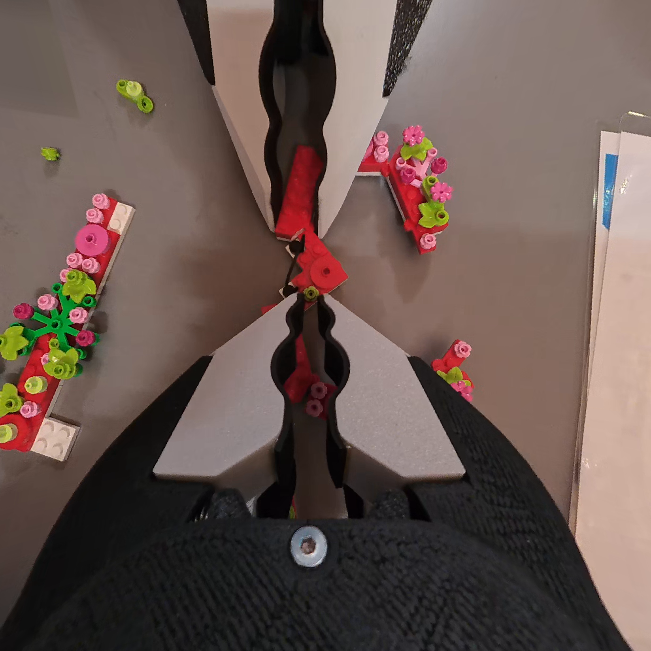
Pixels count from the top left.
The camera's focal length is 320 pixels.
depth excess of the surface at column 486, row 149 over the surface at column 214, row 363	0.089 metres
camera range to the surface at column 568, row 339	0.175 metres
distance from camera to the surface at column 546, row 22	0.191 metres
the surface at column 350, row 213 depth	0.173 metres
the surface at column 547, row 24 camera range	0.191 metres
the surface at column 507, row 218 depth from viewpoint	0.179 metres
